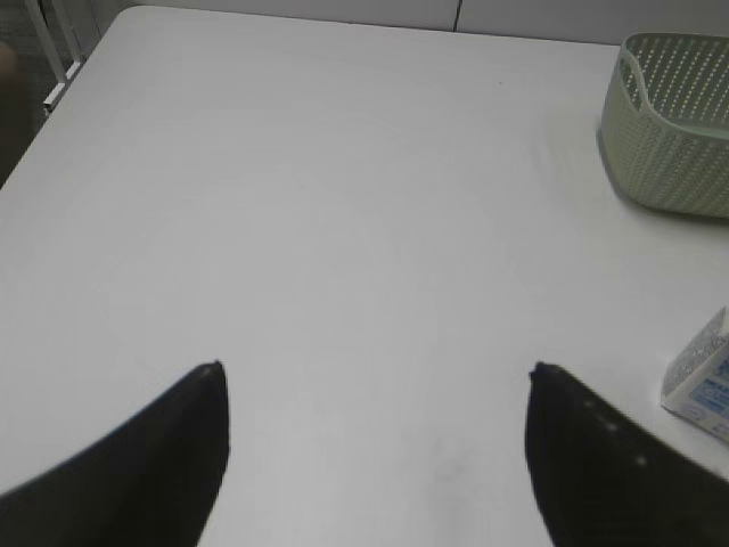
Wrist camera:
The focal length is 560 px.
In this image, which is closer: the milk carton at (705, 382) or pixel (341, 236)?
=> The milk carton at (705, 382), by the look of it.
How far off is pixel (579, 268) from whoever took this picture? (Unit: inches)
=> I'd say 17.8 in.
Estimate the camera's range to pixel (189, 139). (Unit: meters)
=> Roughly 0.510 m.
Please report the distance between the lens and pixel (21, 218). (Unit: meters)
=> Its depth is about 0.437 m.
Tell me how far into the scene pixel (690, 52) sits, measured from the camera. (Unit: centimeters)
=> About 51.4 cm.
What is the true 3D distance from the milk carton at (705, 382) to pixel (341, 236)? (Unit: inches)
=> That's roughly 10.5 in.
